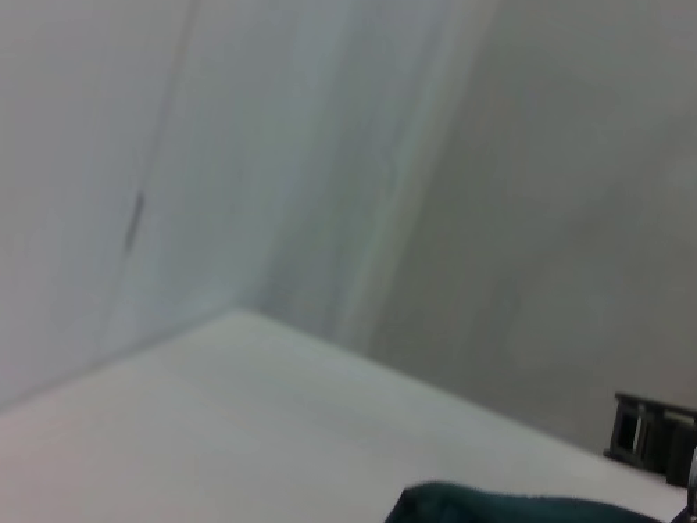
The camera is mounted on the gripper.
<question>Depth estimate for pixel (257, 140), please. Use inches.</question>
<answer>29.5</answer>
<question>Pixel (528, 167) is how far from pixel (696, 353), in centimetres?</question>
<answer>44.8</answer>
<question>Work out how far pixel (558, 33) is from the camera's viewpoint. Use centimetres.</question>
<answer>150.8</answer>
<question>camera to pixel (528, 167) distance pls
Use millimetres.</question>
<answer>1551</answer>
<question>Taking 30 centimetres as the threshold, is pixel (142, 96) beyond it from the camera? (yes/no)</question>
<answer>yes</answer>
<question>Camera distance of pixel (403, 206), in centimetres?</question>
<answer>139.4</answer>
